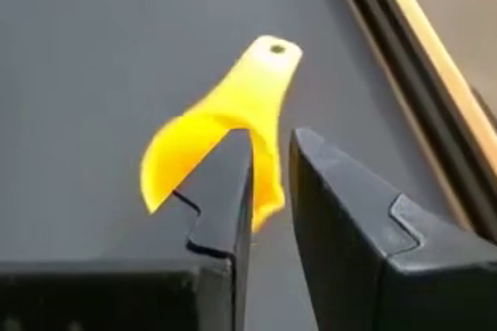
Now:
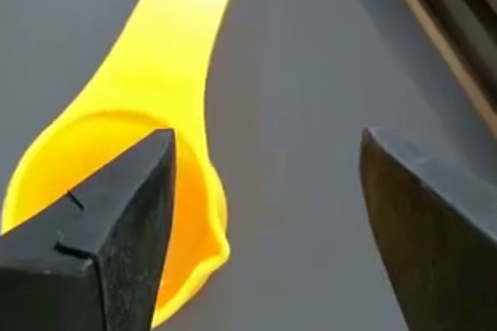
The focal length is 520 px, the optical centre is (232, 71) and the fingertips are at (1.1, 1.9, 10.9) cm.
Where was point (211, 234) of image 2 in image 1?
[272, 190]
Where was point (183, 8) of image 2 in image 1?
[269, 66]
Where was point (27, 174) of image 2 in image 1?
[161, 147]
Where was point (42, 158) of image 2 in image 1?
[172, 137]
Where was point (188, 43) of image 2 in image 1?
[270, 86]
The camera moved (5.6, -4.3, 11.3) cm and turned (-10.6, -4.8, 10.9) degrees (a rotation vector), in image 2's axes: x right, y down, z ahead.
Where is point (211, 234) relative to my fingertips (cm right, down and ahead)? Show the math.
Same point in image 1: (272, 190)
Lens distortion: small
With the camera's turn undone = (272, 190) rotated by (10.6, 4.8, -10.9) degrees = (327, 79)
Disparity in y = 79 - 234 = -155 px
Pixels from centre = 79 - 71 = 8 px
Depth = (focal length · move down - pixels from centre · move ahead) / disparity = (520 · (-4.3) - 8 · 11.3) / (-155) = (-2236 - 90.4) / (-155) = -2326.4 / (-155) = 15.0 cm
Right of the camera = (x - centre x) · depth / focal length = (211 - 232) · 15.0 / 520 = -0.6 cm
Down from the camera = (y - centre y) · depth / focal length = (234 - 71) · 15.0 / 520 = 4.7 cm
From the fingertips = (right, down, depth) - fingertips = (-0.6, 4.7, 15.0) - (1.1, 1.9, 10.9) = (-1.7, 2.8, 4.1) cm
Between the fingers? no
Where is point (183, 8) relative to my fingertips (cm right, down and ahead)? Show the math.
Same point in image 1: (269, 66)
Lens distortion: small
With the camera's turn undone = (269, 66) rotated by (10.6, 4.8, -10.9) degrees = (303, -43)
Disparity in x = 303 - 183 = 120 px
Pixels from centre = 303 - 232 = 71 px
Depth = (focal length · move right - pixels from centre · move ahead) / disparity = (520 · 5.6 - 71 · 11.3) / 120 = (2912 - 802.3) / 120 = 2109.7 / 120 = 17.6 cm
Right of the camera = (x - centre x) · depth / focal length = (183 - 232) · 17.6 / 520 = -1.7 cm
Down from the camera = (y - centre y) · depth / focal length = (8 - 71) · 17.6 / 520 = -2.1 cm
From the fingertips = (right, down, depth) - fingertips = (-1.7, -2.1, 17.6) - (1.1, 1.9, 10.9) = (-2.8, -4.0, 6.7) cm
Between the fingers? no
